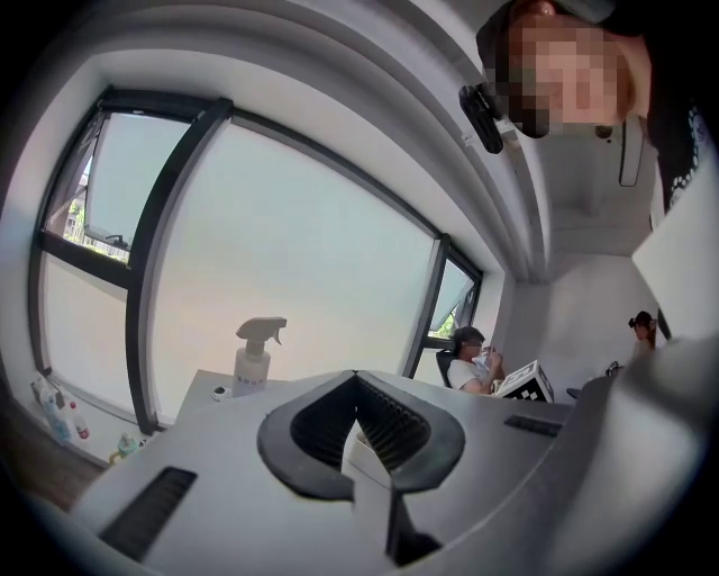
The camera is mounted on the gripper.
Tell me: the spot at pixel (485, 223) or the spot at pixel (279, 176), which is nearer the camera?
The spot at pixel (279, 176).
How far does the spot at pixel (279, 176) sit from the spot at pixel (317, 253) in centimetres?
43.8 cm.
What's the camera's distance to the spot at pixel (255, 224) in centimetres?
68.2 cm.
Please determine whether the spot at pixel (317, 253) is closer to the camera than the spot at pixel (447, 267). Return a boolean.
True
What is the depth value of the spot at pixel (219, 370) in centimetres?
64.1 cm.
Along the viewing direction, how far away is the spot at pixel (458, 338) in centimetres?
118.9 cm.
